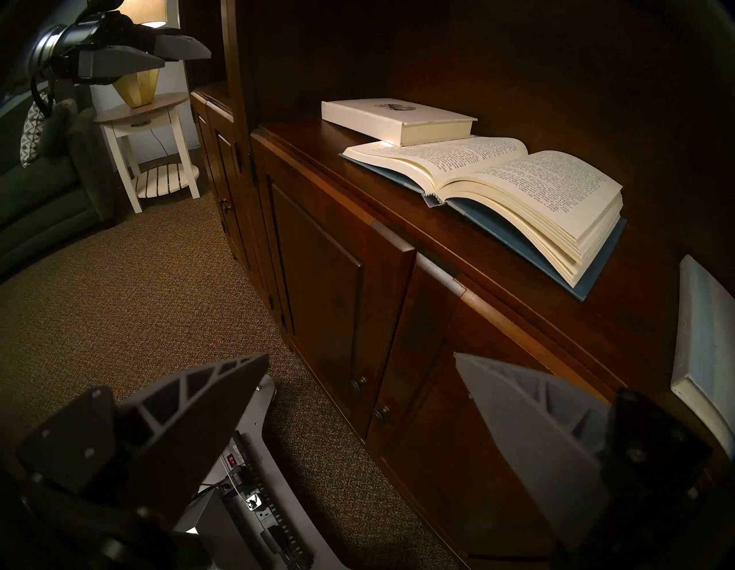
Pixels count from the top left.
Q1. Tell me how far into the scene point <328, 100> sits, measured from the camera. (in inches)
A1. Depth: 21 inches.

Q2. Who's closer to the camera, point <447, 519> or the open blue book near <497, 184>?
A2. The nearer one is the open blue book near <497, 184>.

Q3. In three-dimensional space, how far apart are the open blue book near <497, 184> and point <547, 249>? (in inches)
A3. They're about 3 inches apart.

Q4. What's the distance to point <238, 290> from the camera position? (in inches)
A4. Roughly 48 inches.

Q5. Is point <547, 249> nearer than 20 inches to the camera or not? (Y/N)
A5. Y

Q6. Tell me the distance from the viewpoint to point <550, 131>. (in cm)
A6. Looks like 36 centimeters.

